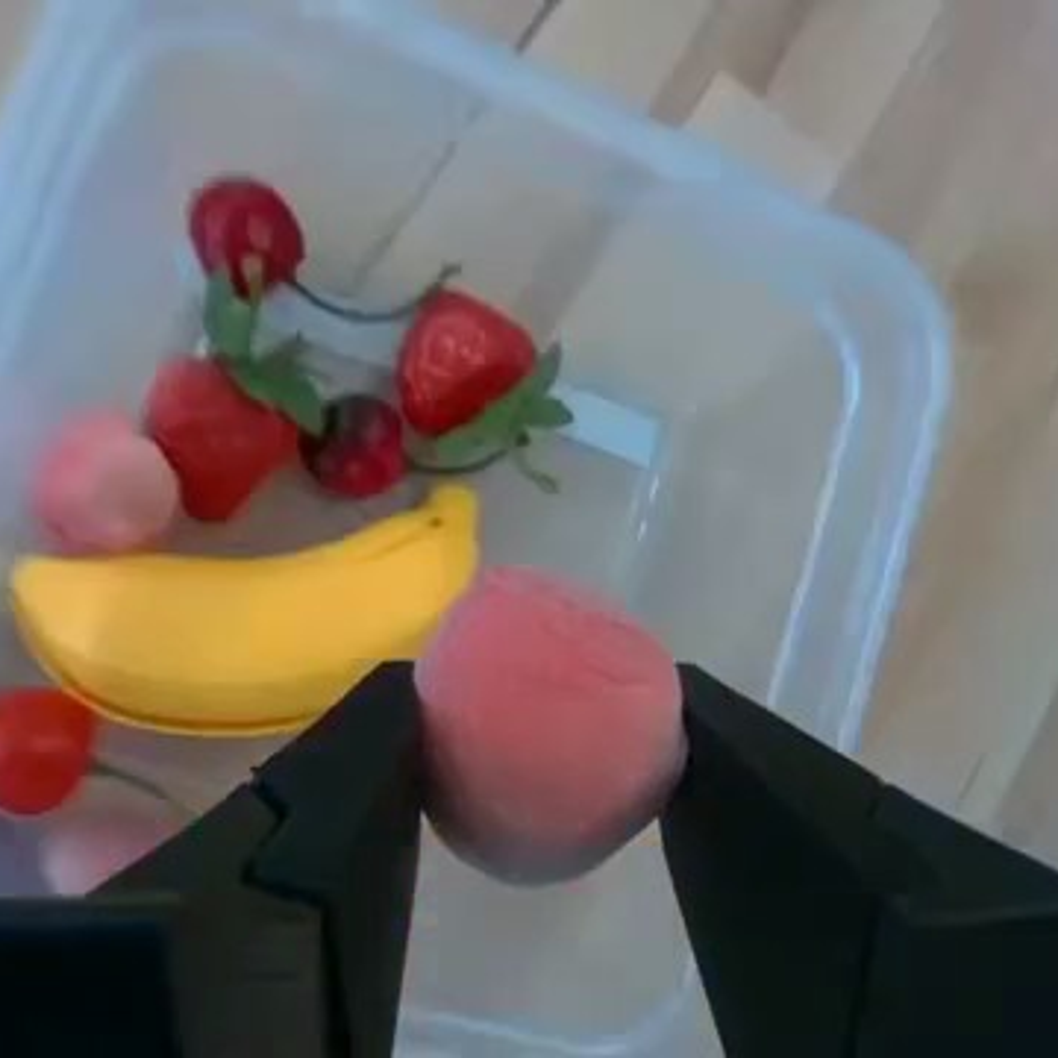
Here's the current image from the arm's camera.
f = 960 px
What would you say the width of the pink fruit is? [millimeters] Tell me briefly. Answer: I'd put it at 26mm.
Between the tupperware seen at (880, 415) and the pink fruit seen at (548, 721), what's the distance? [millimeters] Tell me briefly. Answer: About 187mm.
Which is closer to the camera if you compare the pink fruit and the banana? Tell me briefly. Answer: The closer one is the pink fruit.
